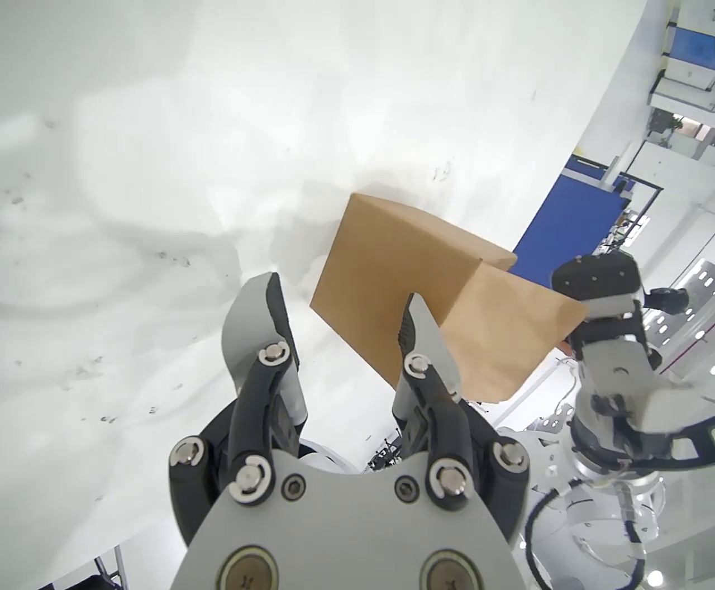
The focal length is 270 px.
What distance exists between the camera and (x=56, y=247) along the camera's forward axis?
77mm

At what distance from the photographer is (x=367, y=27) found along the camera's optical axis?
0.336ft

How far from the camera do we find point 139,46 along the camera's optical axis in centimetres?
6.4

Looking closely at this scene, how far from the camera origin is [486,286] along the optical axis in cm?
11.7

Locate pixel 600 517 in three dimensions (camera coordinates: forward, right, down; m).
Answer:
(0.213, 0.228, 0.193)

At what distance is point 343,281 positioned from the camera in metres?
0.162

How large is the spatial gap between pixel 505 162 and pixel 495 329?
0.747ft

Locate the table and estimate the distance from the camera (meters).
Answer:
(168, 139), 0.082 meters

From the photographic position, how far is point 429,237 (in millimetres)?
125

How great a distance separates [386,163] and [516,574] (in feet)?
0.573

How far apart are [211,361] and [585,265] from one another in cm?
27.7

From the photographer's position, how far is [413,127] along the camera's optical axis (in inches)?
6.04

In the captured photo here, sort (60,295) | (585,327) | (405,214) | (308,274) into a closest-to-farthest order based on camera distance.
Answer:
1. (60,295)
2. (405,214)
3. (308,274)
4. (585,327)

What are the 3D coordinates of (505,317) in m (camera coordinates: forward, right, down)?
(0.131, 0.078, 0.007)

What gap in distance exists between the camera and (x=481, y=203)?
288 millimetres

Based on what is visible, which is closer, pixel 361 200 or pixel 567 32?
pixel 361 200

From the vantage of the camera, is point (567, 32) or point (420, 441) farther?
point (567, 32)

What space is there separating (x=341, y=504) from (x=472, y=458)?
0.034 meters
